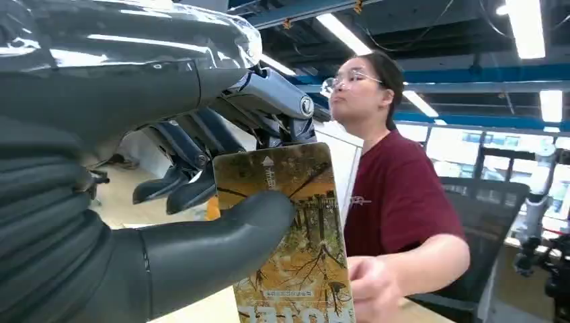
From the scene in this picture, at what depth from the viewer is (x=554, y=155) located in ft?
4.040

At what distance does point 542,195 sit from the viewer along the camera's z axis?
4.157 ft

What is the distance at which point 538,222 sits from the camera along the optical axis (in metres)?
1.293
